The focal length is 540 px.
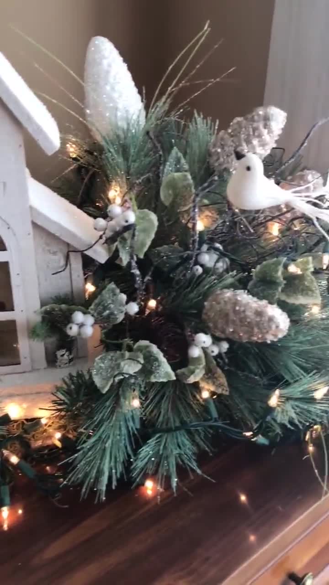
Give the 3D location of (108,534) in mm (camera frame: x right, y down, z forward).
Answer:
(-61, 262, 582)

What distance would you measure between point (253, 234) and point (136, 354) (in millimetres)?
212

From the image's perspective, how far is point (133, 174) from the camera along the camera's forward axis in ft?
2.08

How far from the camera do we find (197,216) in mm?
588

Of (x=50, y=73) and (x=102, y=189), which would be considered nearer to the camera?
(x=102, y=189)

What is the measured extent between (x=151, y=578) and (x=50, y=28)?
3.41ft

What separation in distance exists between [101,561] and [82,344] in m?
0.25

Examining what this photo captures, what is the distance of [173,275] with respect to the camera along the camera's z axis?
0.64m

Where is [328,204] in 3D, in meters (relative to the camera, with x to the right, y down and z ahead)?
(0.22, -0.12, 0.72)

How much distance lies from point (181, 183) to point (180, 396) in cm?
24

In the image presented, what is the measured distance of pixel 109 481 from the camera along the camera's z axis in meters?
0.65

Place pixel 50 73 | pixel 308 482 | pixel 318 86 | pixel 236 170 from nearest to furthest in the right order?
pixel 236 170
pixel 308 482
pixel 318 86
pixel 50 73

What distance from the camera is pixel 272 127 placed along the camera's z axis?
59cm

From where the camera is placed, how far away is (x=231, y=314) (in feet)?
1.84

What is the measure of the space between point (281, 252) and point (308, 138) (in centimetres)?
15

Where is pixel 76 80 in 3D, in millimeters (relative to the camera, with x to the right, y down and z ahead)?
(-198, -475, 1204)

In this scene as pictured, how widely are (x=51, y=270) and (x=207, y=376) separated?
0.71ft

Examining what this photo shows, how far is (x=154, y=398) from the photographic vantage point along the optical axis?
625 mm

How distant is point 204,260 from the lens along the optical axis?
617 mm

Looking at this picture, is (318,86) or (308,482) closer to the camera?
(308,482)

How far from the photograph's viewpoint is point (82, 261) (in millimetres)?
646

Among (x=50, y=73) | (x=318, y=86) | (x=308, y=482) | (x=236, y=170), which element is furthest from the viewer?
(x=50, y=73)

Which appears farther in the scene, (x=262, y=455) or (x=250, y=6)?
(x=250, y=6)
